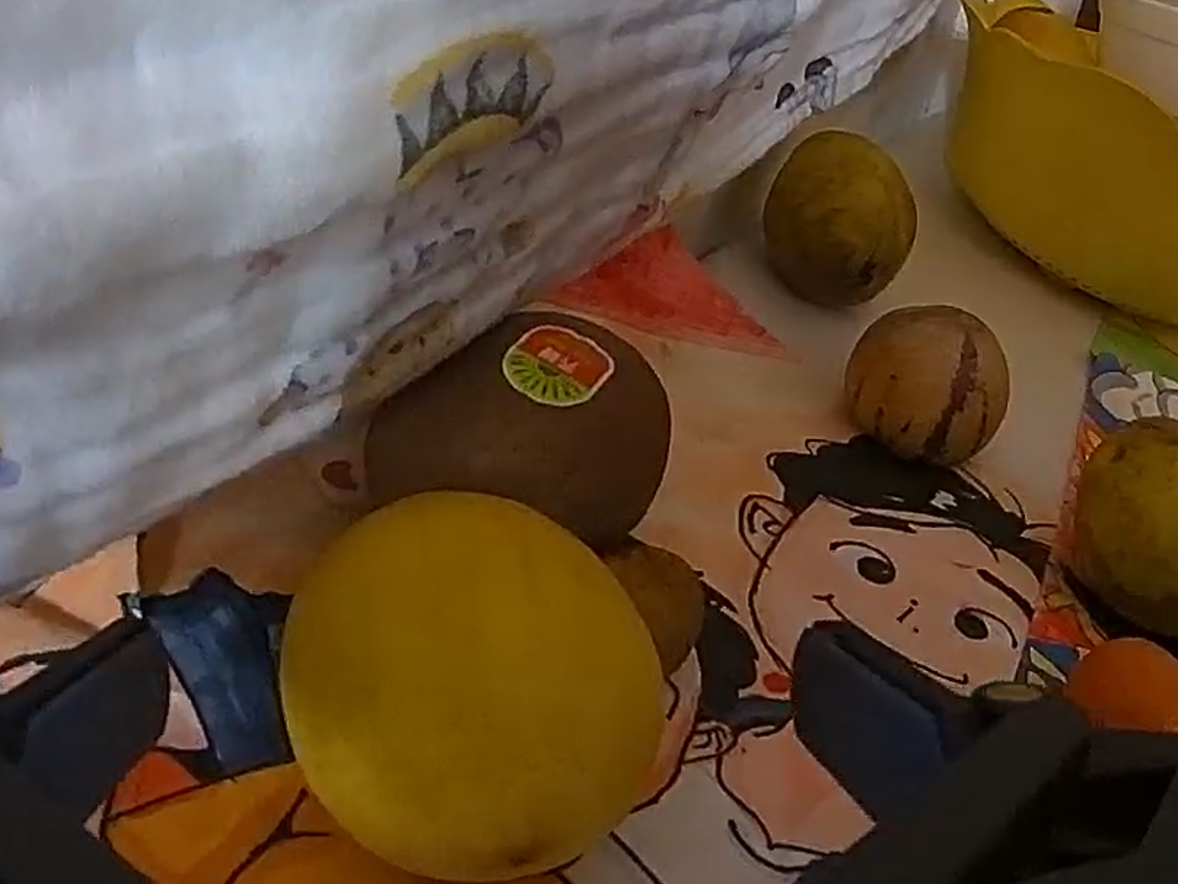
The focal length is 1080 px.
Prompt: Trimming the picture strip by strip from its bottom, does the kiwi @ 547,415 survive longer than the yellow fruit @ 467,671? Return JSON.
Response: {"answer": "yes"}

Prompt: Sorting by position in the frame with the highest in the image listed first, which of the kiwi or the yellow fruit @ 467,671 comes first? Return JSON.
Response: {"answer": "the kiwi"}

